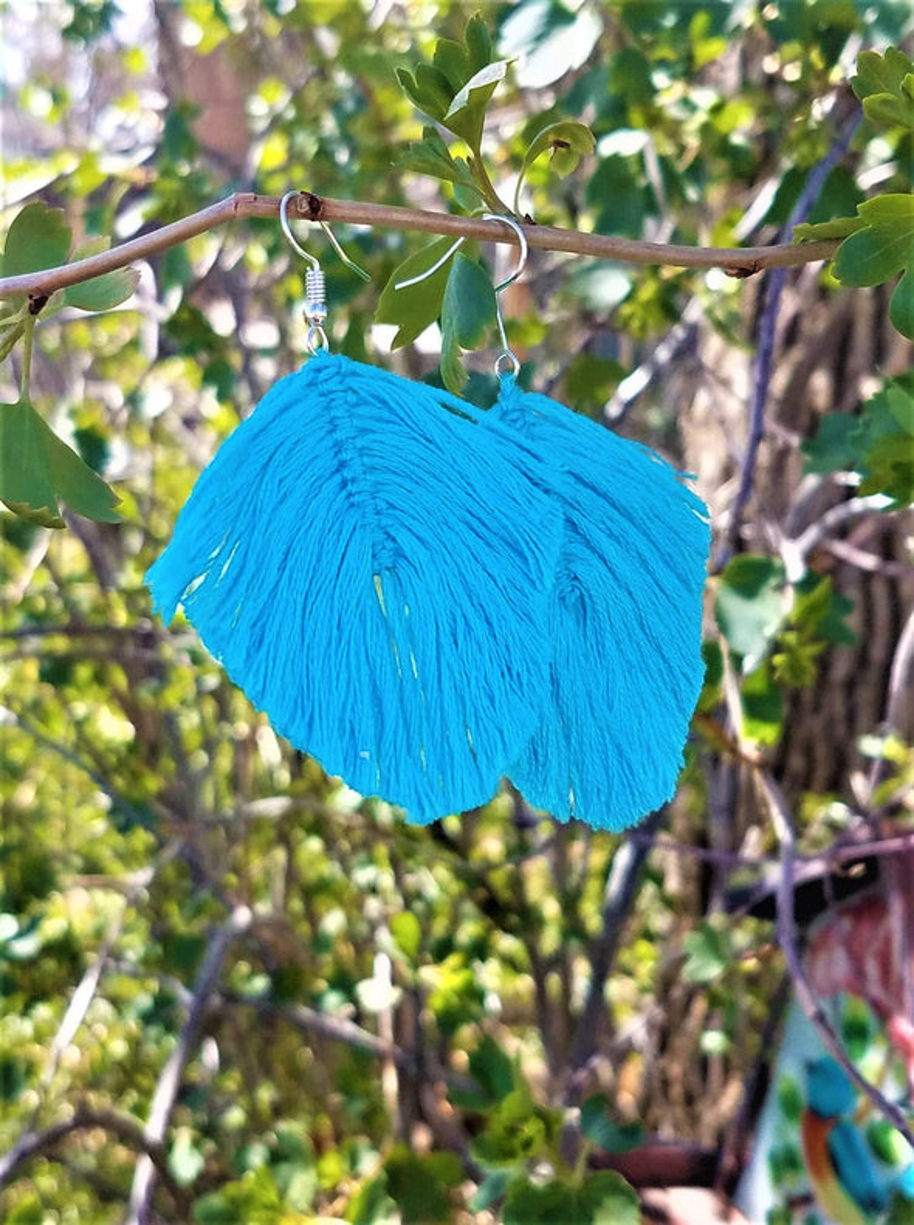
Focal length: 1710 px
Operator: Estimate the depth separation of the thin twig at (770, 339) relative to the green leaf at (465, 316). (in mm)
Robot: Roughly 96 mm
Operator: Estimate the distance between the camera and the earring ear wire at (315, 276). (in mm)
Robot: Roughly 209 mm
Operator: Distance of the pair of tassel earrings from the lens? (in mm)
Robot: Roughly 194 mm
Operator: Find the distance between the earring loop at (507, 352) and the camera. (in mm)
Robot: Roughly 215 mm
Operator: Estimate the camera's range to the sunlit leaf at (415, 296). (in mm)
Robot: Roughly 219 mm
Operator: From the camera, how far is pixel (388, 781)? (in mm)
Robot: Roughly 190 mm
